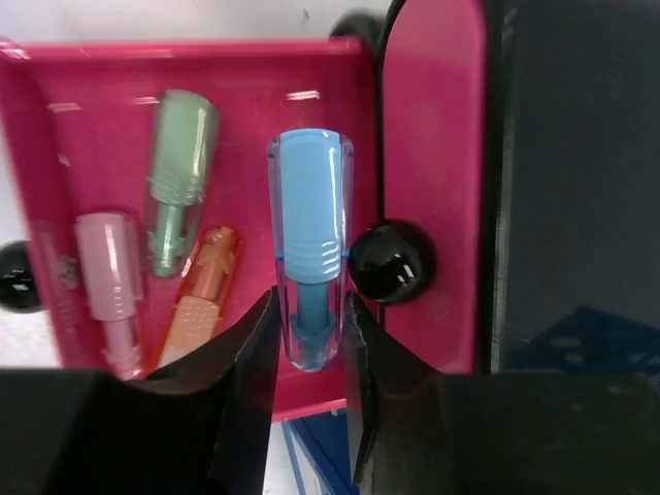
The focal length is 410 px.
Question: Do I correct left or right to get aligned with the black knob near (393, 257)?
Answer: Right, no doubt.

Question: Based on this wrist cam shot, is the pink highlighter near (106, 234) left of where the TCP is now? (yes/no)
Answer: yes

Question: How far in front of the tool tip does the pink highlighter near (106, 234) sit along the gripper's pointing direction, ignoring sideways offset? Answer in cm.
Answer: I'd say 3.3 cm.

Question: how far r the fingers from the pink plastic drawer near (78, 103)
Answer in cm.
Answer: My estimate: 12.6 cm.

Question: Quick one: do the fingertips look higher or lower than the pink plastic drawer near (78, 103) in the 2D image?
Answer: The fingertips are lower in the 2D image.

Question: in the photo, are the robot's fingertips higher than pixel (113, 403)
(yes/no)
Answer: Yes.

